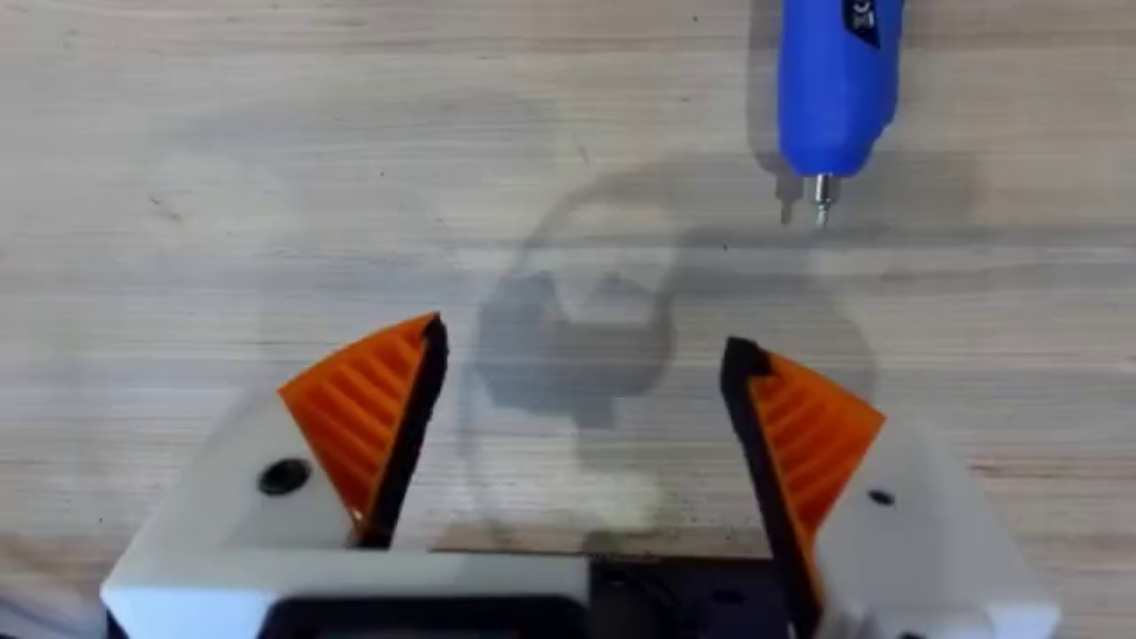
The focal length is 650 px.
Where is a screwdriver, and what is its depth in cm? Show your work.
Position in the image: (835, 80)
Opposite edges: (778, 112), (895, 112)
Apparent size = 895 - 778 = 117 px
Actual size ≈ 4.5 cm
Distance = focal length · actual size / apparent size = 650 · 4.5 / 117 = 25.0 cm
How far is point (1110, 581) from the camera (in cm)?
31.5
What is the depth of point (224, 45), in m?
0.303
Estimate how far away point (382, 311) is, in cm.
31.6
